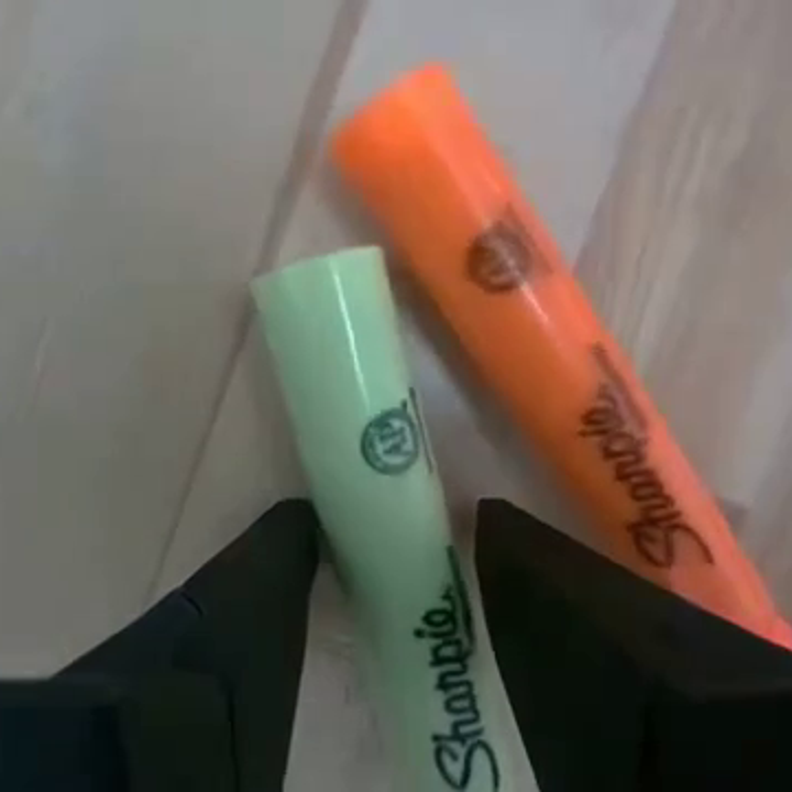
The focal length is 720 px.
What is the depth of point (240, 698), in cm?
6.2
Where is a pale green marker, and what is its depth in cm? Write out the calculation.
Location: (326, 298)
Edges: (331, 544), (446, 512)
Size in the image = sqrt((446 - 331)^2 + (544 - 512)^2) = 119 px
Physical size: about 1.5 cm
Depth = focal length * physical size / size in the image = 720 * 1.5 / 119 = 9.1 cm
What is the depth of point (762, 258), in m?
0.10
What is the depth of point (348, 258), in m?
0.08
